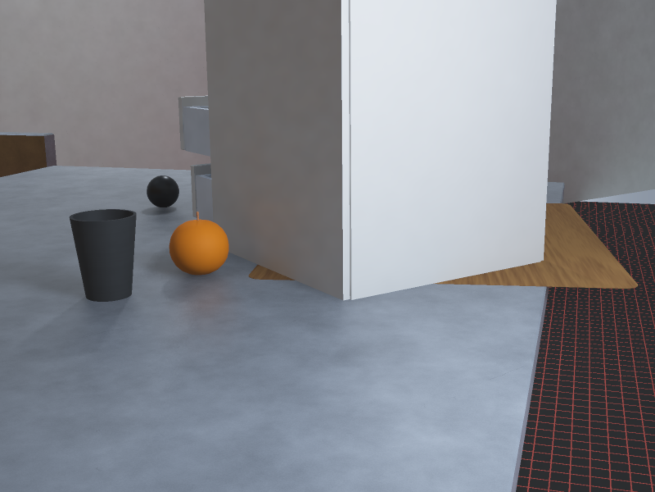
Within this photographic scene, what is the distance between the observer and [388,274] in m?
0.888

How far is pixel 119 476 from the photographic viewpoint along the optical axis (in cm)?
51.0

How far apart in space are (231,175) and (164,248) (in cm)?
14.6

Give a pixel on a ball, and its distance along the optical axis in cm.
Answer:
[162, 191], 137.1 cm

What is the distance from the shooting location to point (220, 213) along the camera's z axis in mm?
1087

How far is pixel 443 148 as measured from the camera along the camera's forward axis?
89.7 centimetres

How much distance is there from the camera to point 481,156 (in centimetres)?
93.0

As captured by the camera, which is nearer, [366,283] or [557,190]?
[366,283]

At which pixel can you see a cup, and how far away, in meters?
(105, 252), 0.853 meters

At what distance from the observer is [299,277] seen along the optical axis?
93.6cm

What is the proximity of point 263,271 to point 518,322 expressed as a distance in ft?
1.070

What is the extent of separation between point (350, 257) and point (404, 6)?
0.847 ft

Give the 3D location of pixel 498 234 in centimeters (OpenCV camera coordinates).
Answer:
(19.8, -1.4, 96.7)

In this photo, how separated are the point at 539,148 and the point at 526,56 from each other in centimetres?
11.0

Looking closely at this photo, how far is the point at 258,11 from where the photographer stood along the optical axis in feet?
3.066

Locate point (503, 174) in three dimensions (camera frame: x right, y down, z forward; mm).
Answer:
(202, -82, 954)

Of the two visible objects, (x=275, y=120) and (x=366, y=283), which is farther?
(x=275, y=120)

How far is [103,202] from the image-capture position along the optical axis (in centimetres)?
145.2

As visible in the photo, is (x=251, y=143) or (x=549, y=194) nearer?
(x=251, y=143)
